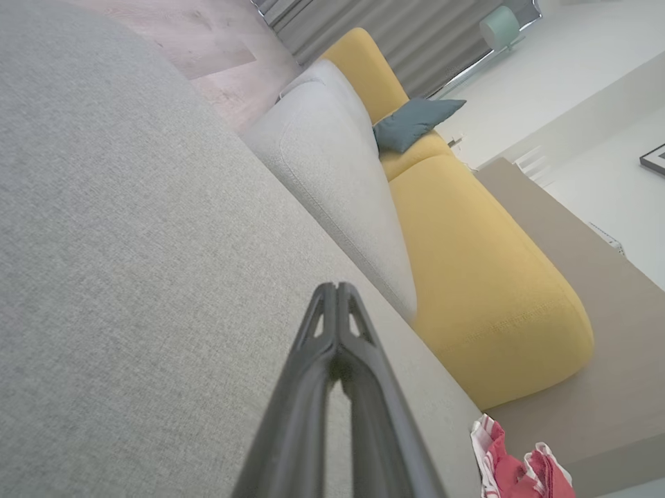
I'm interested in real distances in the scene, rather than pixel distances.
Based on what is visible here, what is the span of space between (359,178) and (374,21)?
3072mm

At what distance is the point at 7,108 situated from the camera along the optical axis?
18.9 centimetres

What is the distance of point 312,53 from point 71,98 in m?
3.651

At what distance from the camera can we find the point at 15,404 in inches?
4.97

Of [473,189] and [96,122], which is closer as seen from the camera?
[96,122]

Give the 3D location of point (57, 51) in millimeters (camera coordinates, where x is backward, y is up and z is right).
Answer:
(-251, 149, -206)

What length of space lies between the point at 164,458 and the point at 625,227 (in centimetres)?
179.2

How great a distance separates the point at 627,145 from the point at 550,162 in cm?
35.5

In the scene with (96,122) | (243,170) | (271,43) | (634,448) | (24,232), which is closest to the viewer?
(24,232)

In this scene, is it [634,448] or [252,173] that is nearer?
[252,173]

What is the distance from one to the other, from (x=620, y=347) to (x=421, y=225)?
0.671 meters

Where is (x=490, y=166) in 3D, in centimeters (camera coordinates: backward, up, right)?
(-188.4, 45.9, 87.7)

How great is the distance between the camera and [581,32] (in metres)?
2.348

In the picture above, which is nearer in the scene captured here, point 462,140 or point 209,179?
point 209,179

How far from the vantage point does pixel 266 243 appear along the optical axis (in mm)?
323

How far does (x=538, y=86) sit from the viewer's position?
2.182 metres

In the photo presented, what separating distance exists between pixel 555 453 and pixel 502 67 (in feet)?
10.009

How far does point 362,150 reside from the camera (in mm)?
1223

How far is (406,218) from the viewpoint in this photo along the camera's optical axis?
134.5 centimetres

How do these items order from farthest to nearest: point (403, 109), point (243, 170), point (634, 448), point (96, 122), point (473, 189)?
point (403, 109), point (473, 189), point (634, 448), point (243, 170), point (96, 122)

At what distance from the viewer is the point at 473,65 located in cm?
341.6

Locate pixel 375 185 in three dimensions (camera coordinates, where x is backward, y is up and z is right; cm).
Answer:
(-106.1, 19.8, 13.4)

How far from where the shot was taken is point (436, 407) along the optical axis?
0.449 m
